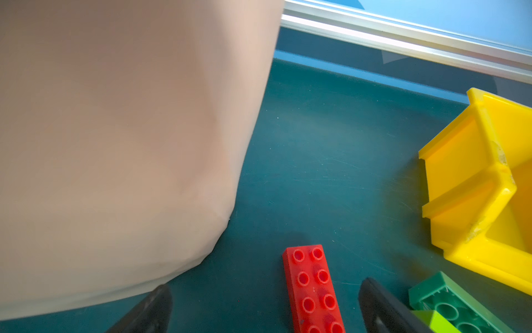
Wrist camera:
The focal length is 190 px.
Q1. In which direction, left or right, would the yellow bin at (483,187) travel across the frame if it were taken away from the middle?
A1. right

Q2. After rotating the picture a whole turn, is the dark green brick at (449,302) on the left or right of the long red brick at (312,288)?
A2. right

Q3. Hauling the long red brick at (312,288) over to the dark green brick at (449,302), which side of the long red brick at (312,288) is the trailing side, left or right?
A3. left

